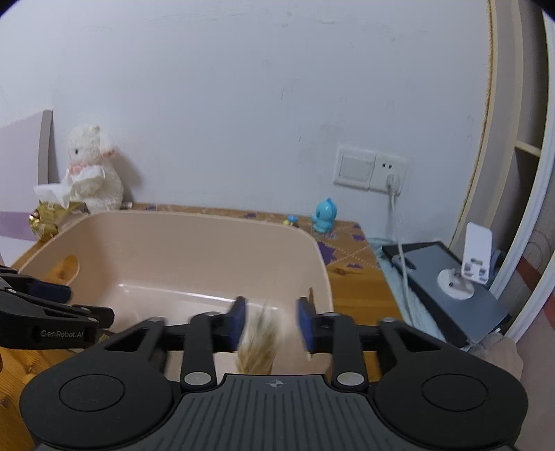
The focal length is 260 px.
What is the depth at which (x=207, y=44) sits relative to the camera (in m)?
0.410

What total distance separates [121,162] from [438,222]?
0.856 metres

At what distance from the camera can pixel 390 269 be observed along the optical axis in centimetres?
54.4

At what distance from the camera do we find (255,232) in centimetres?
29.2

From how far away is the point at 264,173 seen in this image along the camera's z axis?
56.5cm

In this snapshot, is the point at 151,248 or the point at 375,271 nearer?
the point at 151,248

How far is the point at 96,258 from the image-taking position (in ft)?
0.946

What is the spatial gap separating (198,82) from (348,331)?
0.560 metres

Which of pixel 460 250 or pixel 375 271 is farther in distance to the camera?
pixel 460 250

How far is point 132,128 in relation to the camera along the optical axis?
1.641ft

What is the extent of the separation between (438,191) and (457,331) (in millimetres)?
369

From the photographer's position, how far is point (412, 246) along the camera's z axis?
0.593m

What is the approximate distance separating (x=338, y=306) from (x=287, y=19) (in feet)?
1.812

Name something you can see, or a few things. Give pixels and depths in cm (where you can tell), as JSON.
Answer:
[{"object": "floral scrunchie", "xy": [258, 347]}, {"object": "blue figurine", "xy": [324, 215], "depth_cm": 52.3}]

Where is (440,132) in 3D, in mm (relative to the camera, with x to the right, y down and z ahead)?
(390, -264, 493)

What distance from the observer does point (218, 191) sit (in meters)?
0.587

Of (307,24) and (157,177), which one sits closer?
(307,24)

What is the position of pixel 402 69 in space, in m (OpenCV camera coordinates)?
(0.272, -0.378, 0.426)
